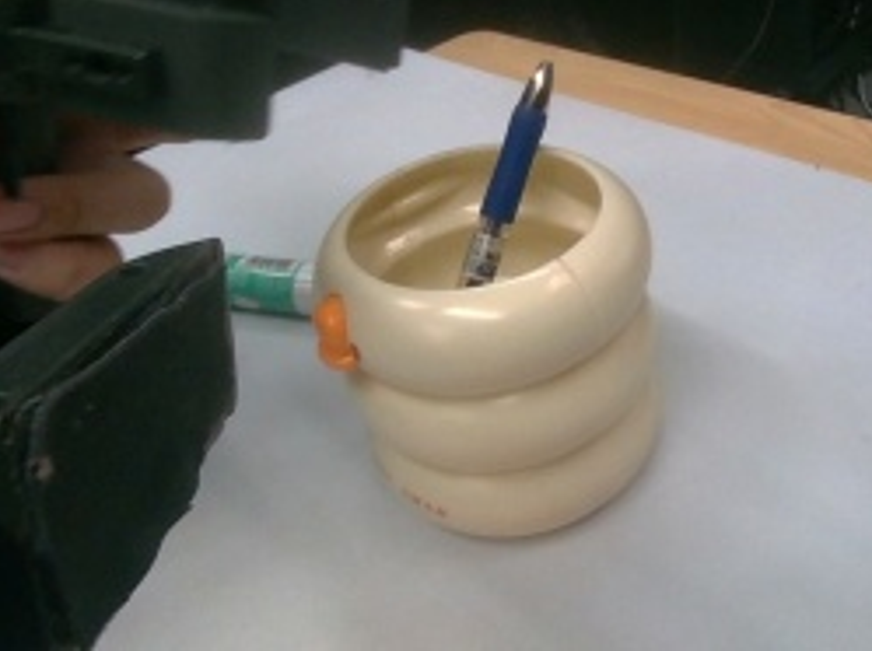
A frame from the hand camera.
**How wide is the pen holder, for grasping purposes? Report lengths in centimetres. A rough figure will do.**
10 cm.

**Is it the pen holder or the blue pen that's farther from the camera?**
The blue pen.

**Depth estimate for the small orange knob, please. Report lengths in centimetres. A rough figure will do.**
21 cm.

